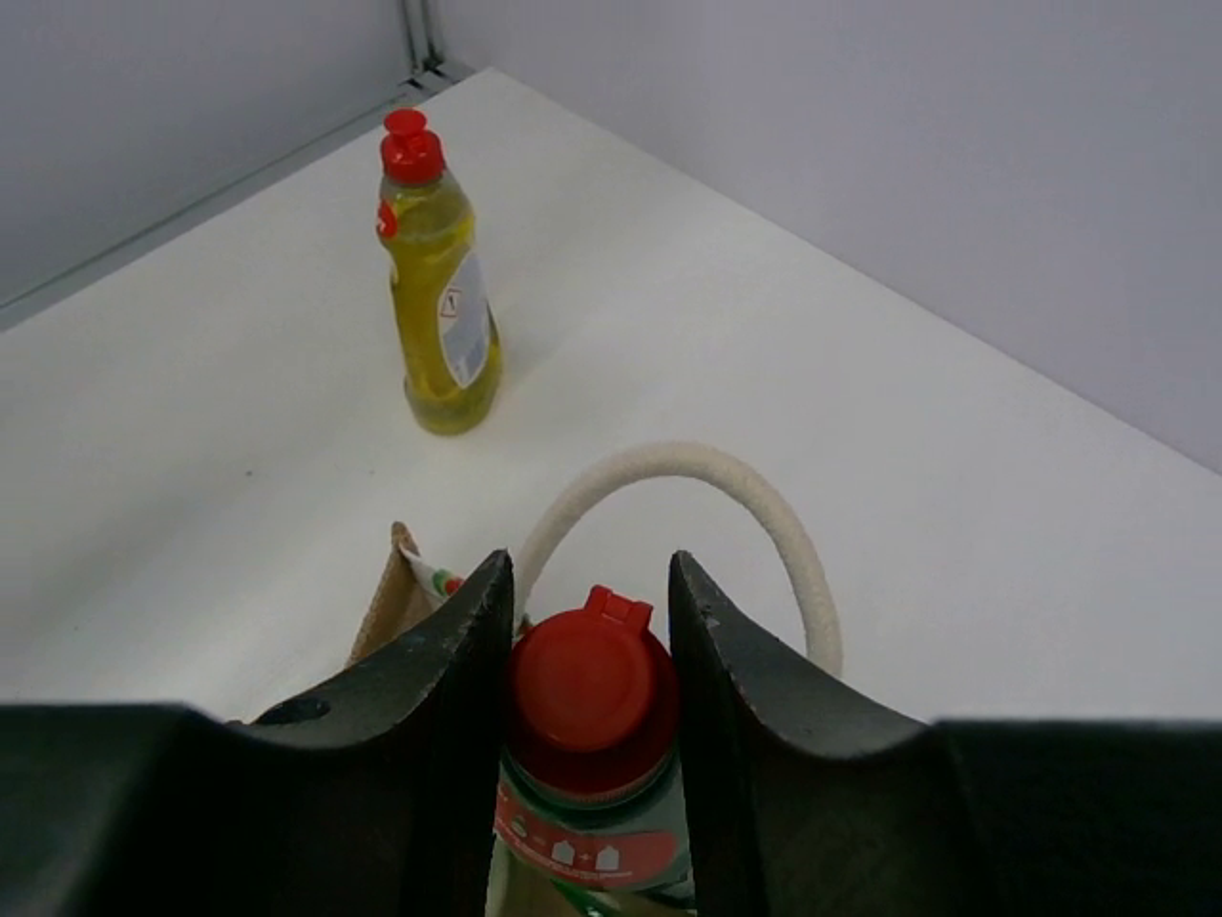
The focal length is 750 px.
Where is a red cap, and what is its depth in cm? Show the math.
Position in the image: (413, 161)
Edge pixels: (412, 109), (412, 182)
Apparent span = 182 - 109 = 73 px
Actual span ≈ 3.3 cm
Depth = focal length · actual span / apparent span = 750 · 3.3 / 73 = 33.9 cm
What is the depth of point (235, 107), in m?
0.674
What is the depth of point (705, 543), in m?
0.465
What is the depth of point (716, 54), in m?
0.566
